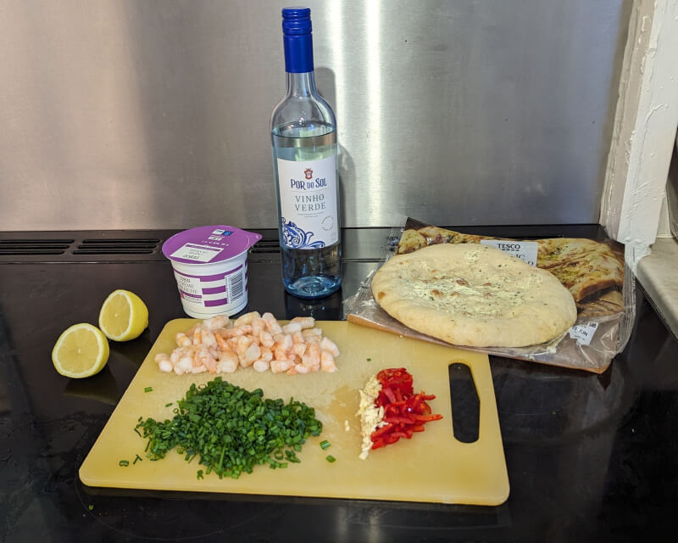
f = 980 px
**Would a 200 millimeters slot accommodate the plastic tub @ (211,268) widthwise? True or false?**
true

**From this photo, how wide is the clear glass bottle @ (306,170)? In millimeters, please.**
~62 millimeters

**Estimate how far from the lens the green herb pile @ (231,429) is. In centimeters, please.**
~85.1 centimeters

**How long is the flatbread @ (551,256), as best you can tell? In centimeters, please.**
~24.3 centimeters

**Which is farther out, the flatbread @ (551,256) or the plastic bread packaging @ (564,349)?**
the flatbread

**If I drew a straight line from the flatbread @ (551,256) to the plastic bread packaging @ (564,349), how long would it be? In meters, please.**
~0.173 meters

